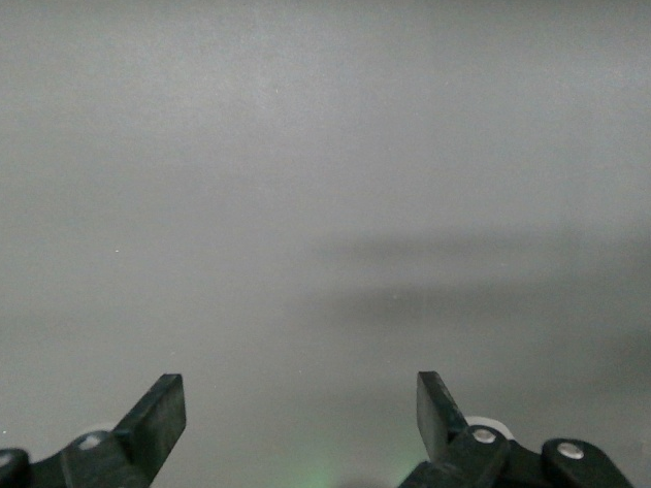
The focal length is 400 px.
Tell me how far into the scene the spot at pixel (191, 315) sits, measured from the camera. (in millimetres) Approximately 592 millimetres
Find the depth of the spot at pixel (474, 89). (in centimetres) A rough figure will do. Approximately 51 centimetres
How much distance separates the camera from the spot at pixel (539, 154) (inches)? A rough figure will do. Approximately 21 inches
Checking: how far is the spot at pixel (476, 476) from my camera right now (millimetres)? Approximately 85 millimetres
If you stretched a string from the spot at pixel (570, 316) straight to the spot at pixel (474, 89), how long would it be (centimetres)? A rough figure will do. Approximately 35 centimetres
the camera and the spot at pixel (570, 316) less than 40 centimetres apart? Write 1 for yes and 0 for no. 0
